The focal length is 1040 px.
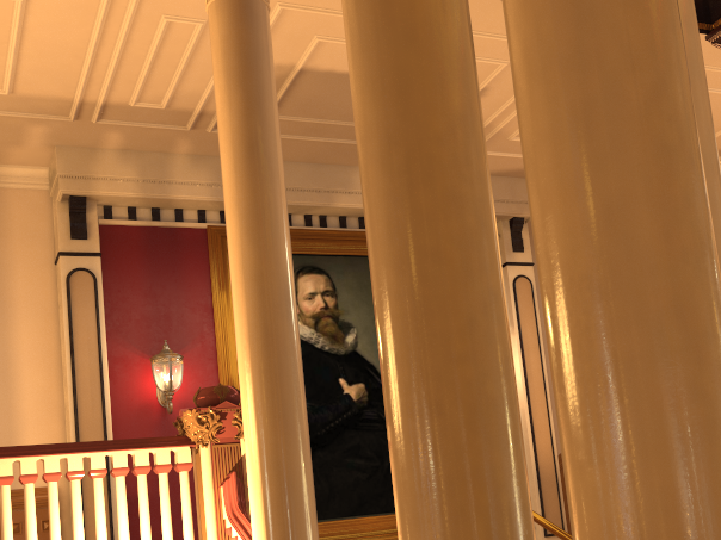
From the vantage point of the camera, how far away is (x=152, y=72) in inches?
366

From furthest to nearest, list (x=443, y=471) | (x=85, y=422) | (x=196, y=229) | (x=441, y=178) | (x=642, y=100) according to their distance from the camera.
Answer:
1. (x=196, y=229)
2. (x=85, y=422)
3. (x=441, y=178)
4. (x=443, y=471)
5. (x=642, y=100)

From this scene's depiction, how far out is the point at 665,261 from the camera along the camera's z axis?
1.83 meters

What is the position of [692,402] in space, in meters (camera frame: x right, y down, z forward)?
(0.59, 0.23, 1.76)

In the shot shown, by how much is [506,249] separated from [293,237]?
2.60 metres

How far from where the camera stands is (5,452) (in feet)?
21.2

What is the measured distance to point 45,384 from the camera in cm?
1041

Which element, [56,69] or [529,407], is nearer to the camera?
[56,69]

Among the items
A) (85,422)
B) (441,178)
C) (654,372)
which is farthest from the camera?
(85,422)

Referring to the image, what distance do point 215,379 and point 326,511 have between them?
5.81 ft

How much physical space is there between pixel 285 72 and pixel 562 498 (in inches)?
224

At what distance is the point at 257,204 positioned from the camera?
6.03 metres

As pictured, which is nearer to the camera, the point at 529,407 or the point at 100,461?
the point at 100,461

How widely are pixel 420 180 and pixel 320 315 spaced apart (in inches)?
342

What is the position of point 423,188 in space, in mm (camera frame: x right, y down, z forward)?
(160, -204, 2695)

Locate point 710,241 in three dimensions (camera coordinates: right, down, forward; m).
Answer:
(0.66, -0.06, 1.91)

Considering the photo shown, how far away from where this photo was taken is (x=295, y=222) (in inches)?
458

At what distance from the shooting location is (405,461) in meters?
2.56

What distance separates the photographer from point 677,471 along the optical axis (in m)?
1.72

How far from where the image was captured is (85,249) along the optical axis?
34.8 ft

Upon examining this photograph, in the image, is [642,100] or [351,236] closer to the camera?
[642,100]

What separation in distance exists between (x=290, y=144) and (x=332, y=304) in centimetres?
174

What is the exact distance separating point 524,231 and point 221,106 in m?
6.85
